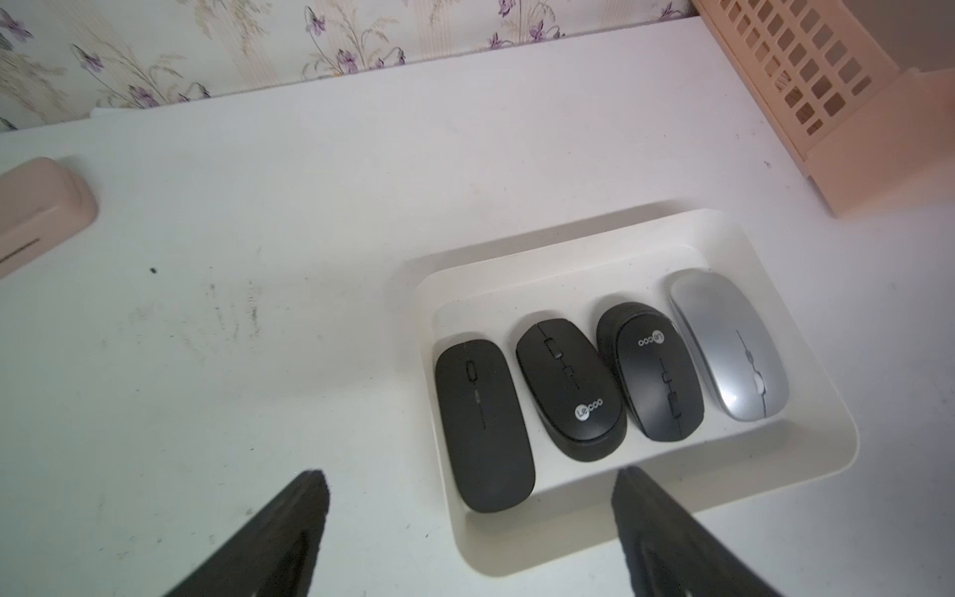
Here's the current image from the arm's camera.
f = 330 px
The side offset from the fingertips to the round logo works out to 7.9 cm right.
To reach the silver mouse at (729, 343), the hand has to go right.
To line the gripper up with the flat black mouse at (484, 423), it needs to move 0.8 cm right.
Looking down the gripper's axis, the fingertips are behind the silver mouse at (729, 343) by 15.2 cm.
